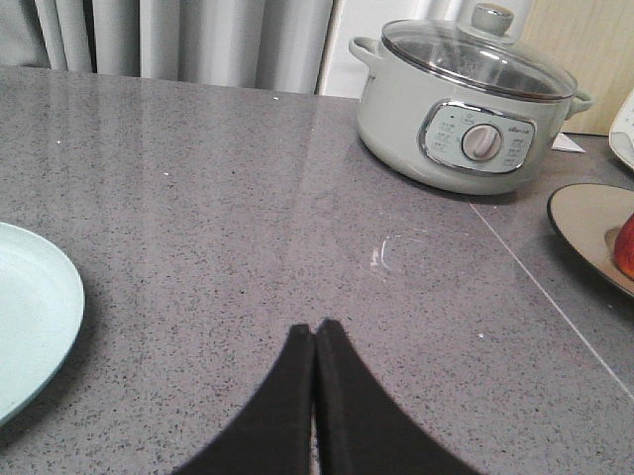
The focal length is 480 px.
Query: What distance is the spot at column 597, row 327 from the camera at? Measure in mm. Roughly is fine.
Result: 454mm
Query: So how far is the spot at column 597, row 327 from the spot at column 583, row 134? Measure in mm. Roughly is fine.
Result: 557mm
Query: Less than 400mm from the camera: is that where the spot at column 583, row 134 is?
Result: No
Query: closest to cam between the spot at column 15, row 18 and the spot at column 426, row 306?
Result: The spot at column 426, row 306
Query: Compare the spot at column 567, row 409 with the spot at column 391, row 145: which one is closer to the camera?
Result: The spot at column 567, row 409
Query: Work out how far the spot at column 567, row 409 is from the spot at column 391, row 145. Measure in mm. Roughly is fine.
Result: 331mm
